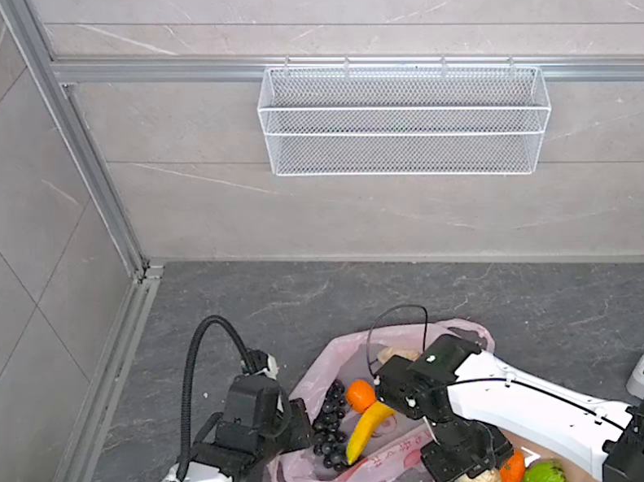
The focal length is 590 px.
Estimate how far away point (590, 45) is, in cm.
92.7
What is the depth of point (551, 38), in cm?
91.5
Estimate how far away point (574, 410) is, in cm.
55.4
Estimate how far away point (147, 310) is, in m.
1.166
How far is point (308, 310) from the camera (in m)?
1.157
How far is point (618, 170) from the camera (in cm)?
110.3
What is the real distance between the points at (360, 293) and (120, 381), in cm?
47.1
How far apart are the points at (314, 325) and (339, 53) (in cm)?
48.1
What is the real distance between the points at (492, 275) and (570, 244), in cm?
18.1
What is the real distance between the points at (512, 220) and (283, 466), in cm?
67.4
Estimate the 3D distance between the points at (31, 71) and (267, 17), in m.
0.374
